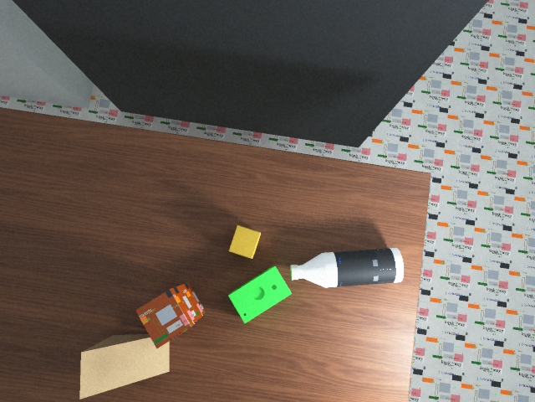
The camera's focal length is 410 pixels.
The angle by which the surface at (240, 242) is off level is 0 deg.
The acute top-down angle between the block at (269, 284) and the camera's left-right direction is 32 deg.
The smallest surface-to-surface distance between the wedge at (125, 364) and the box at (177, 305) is 2 cm.
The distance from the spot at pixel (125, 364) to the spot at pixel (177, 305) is 19 cm.
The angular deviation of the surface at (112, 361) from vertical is 37 deg.
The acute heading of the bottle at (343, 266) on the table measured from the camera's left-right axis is 4 deg.
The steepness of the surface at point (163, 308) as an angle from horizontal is 0 deg.
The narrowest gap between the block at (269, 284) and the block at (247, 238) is 4 cm.
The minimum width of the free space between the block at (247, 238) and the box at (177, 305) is 11 cm.
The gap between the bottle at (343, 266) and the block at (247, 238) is 8 cm.
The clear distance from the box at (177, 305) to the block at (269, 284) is 6 cm.
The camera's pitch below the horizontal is 82 deg.
